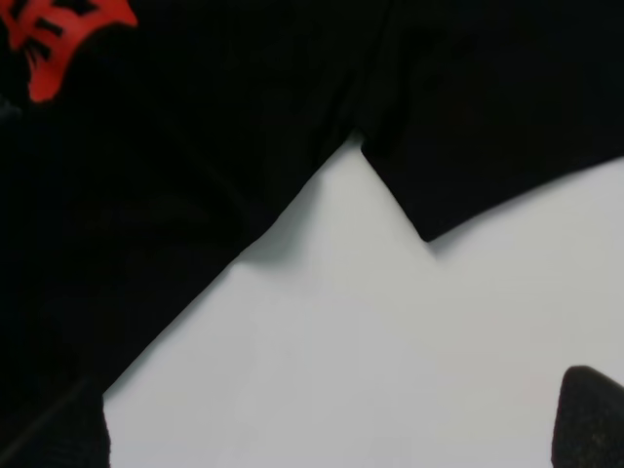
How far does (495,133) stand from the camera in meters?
0.29

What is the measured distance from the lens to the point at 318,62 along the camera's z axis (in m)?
0.28

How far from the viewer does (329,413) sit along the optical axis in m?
0.29

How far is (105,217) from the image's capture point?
268 millimetres

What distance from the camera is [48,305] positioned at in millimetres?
271

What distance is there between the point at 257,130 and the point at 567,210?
6.49 inches

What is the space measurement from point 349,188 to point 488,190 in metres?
0.07

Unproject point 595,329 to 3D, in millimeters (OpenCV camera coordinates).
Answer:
(152, 49, 317)

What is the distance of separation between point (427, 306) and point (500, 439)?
0.08 metres

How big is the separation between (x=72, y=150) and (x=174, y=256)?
2.55 inches

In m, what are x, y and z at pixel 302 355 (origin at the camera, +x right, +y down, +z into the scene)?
(-0.004, 0.057, 0.287)

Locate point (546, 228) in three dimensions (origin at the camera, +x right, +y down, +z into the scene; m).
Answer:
(0.122, -0.005, 0.305)

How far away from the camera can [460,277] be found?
0.30 meters

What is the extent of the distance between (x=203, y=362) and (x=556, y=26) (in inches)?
9.30

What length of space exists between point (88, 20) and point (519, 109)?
0.20m

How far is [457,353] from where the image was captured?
0.30m

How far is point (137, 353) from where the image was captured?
0.916ft

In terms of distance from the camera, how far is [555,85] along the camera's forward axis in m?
0.30
